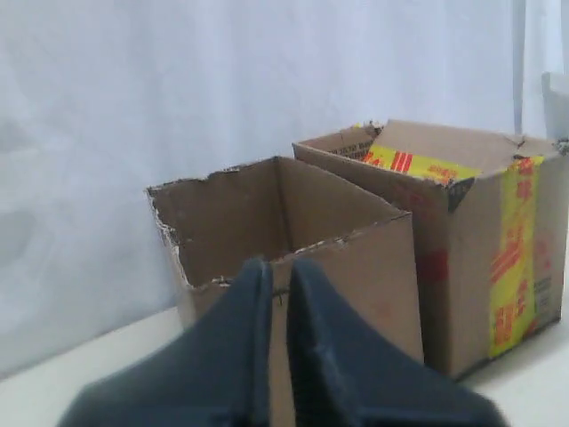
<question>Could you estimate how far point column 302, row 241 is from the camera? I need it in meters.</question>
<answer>Approx. 0.662 meters</answer>
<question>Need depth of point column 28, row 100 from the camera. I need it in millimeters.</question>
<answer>Approx. 539 millimeters</answer>
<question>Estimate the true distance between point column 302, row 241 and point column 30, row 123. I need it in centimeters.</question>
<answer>Approx. 39.4 centimeters</answer>
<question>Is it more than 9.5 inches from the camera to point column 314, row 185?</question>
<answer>Yes</answer>
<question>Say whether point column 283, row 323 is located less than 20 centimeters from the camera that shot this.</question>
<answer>Yes</answer>
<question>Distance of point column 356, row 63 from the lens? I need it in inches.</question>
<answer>Approx. 28.2 inches</answer>
